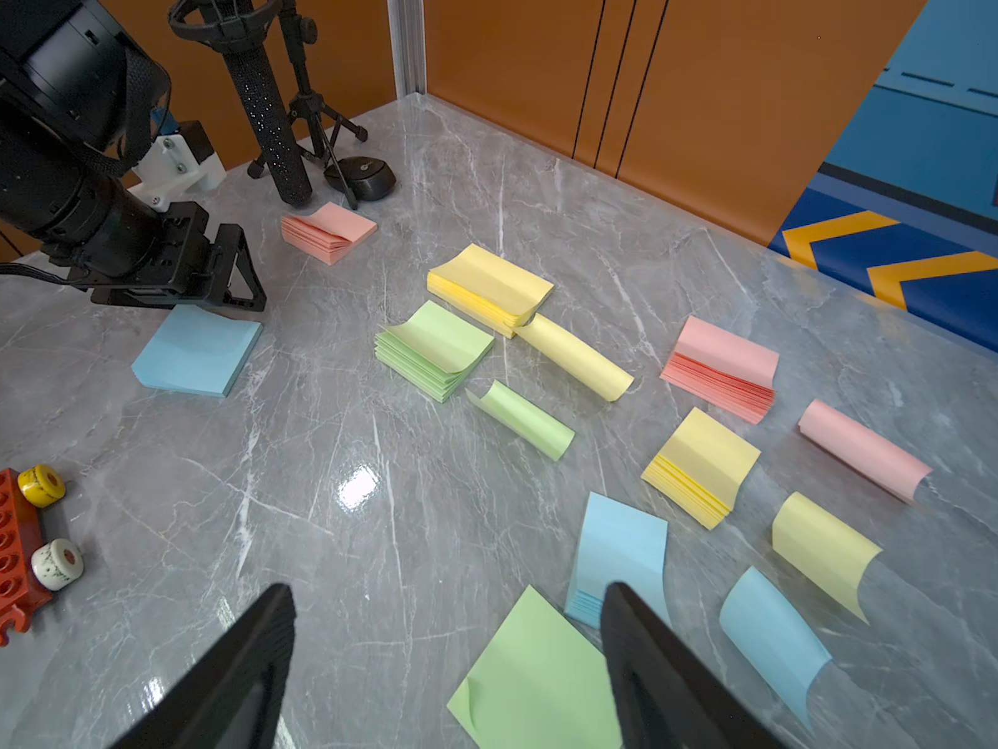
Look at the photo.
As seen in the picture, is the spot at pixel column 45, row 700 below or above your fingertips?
In the picture, the spot at pixel column 45, row 700 is below the fingertips.

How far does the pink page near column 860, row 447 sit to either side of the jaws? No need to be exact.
30cm right, roughly.

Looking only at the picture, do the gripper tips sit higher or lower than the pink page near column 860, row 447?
The gripper tips are lower in the picture.

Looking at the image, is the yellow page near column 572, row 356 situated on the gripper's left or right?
Right, that's it.

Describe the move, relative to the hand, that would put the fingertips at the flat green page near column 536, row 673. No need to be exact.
Approximately 5cm right, 16cm down and 7cm forward.

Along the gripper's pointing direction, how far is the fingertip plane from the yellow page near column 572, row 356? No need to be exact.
That'd be 27cm.

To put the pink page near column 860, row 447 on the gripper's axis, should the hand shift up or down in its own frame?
Go down.

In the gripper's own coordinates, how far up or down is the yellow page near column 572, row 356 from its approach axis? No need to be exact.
It's 7cm down.

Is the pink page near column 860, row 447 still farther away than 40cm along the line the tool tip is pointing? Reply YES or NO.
NO

